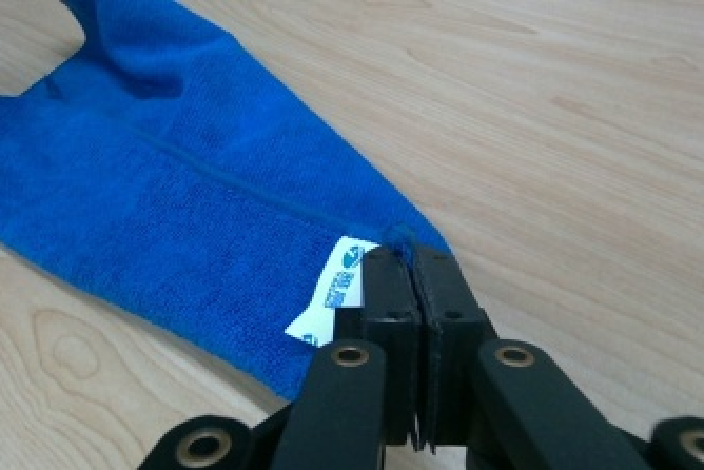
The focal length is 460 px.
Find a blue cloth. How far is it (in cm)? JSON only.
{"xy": [154, 173], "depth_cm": 22.2}
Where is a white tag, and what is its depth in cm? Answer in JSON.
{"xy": [338, 289], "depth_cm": 16.7}
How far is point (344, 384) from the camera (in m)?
0.06
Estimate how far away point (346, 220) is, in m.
0.19
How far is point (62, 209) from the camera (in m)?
0.22
